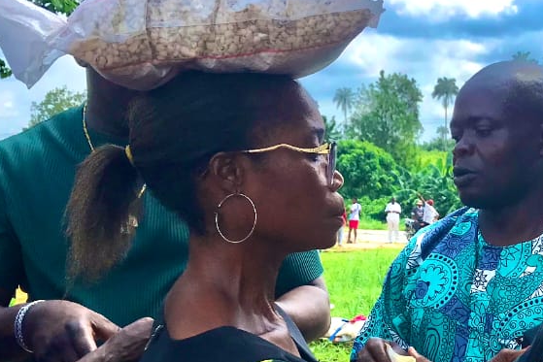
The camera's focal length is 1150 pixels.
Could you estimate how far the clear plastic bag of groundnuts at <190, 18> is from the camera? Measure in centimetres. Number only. 114
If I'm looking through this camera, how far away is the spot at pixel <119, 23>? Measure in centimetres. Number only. 115
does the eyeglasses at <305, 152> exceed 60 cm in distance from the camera yep
